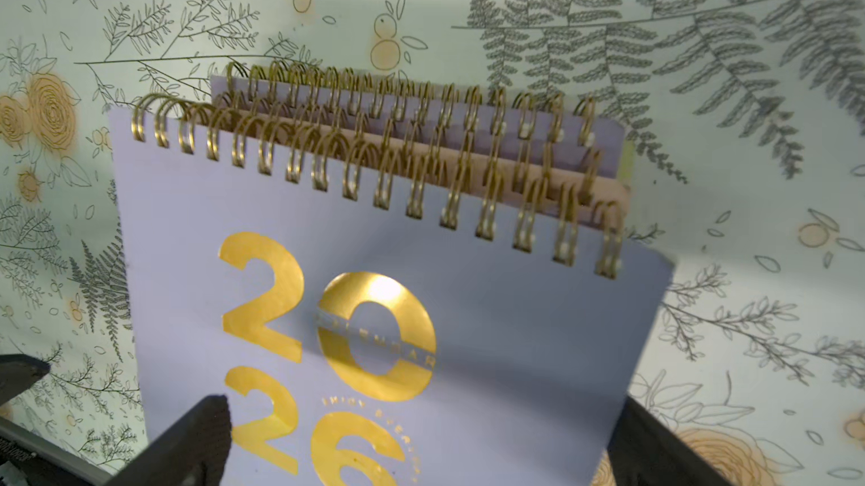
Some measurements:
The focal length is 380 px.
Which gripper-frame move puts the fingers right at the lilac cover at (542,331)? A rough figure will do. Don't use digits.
One inch right; one inch up; zero inches forward
